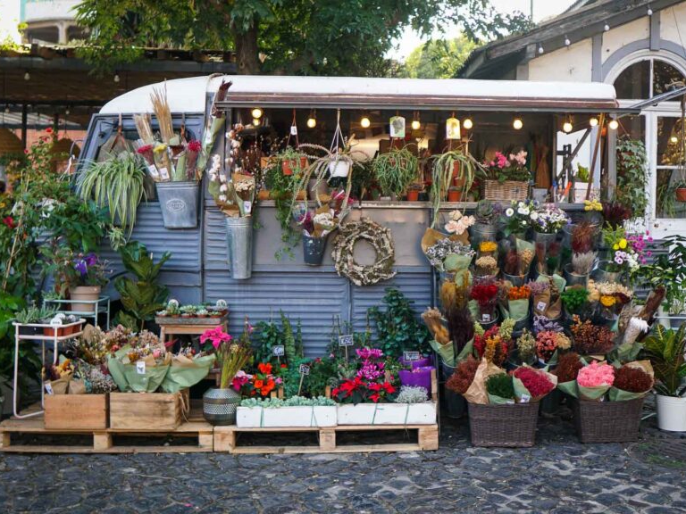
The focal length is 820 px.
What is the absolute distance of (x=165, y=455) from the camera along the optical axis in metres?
6.03

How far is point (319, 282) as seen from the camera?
23.8 ft

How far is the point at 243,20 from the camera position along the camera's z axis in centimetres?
1015

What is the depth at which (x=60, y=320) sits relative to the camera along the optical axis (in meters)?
6.38

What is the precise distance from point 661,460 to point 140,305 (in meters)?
4.29

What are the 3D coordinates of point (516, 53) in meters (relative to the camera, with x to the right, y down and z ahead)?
(2.25, -2.63, 10.65)

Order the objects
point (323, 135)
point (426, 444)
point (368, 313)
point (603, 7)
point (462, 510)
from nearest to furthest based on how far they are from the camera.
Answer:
1. point (462, 510)
2. point (426, 444)
3. point (368, 313)
4. point (323, 135)
5. point (603, 7)

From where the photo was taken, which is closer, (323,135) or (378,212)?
(378,212)

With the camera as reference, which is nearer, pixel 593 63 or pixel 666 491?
pixel 666 491

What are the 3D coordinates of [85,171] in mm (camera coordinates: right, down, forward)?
(-2279, -755, 7321)

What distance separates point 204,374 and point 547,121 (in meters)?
4.40

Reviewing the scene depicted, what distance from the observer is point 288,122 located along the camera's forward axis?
8593 mm

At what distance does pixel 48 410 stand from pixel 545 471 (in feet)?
11.7

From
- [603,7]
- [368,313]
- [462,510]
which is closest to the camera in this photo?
[462,510]

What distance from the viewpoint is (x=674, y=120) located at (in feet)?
35.8

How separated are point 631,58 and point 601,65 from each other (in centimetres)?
49

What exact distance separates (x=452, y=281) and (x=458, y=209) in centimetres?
82

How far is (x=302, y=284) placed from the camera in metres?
7.25

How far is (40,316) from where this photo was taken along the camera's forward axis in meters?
6.45

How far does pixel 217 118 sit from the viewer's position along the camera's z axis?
282 inches

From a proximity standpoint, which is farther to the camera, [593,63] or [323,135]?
[593,63]

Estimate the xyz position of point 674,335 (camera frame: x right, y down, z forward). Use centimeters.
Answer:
(272, 65, 672)

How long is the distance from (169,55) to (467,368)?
26.4 feet
